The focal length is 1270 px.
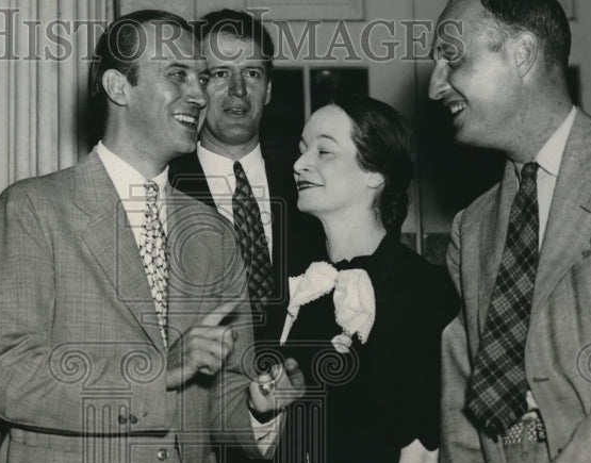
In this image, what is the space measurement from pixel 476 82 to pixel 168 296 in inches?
41.2

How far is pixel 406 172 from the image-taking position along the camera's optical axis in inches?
143

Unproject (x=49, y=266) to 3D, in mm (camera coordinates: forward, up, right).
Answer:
(3349, -93, -655)

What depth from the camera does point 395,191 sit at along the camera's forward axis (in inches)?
142

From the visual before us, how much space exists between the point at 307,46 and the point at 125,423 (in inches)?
48.3

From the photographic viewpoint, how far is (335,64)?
12.3ft

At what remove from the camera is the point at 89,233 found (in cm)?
336

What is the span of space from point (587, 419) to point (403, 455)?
495 mm

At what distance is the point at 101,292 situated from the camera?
3371 mm

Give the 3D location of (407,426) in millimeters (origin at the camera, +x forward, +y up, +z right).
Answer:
(3505, -534, 306)

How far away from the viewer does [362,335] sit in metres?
3.53

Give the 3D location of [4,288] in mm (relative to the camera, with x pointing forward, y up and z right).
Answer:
(3333, -153, -772)

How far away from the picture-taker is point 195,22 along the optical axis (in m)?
3.73

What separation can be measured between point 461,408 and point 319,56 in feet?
3.59

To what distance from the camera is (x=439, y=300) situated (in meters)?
3.58

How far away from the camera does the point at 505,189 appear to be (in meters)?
3.59

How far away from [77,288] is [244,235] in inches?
20.2

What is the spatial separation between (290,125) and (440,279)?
615mm
